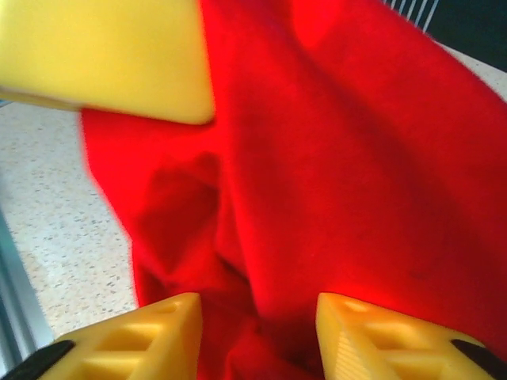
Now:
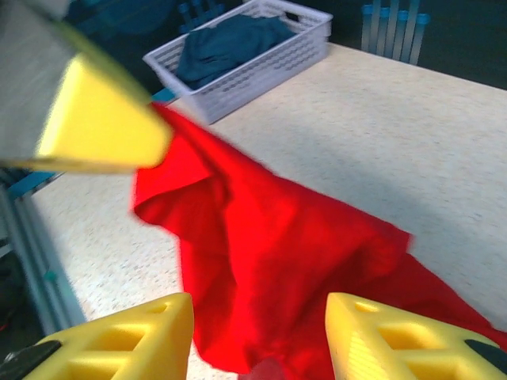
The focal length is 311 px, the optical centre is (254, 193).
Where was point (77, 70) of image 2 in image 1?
out of view
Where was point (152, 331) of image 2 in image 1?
on the gripper
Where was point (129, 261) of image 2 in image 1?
[85, 214]
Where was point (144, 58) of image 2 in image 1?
out of view
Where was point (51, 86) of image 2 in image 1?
out of view
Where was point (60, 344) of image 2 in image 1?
on the gripper
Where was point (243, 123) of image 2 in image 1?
hidden
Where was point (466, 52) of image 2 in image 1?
[483, 26]
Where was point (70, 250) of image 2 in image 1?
[12, 194]
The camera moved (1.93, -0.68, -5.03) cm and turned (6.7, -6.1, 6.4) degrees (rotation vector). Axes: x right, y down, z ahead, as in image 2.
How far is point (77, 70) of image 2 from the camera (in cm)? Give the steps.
Match in image 1: out of view, so can't triangulate
Depth ~ 9.3 cm
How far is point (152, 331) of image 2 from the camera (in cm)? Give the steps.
Match in image 1: it moves with the camera, so can't triangulate
Depth ~ 6.8 cm
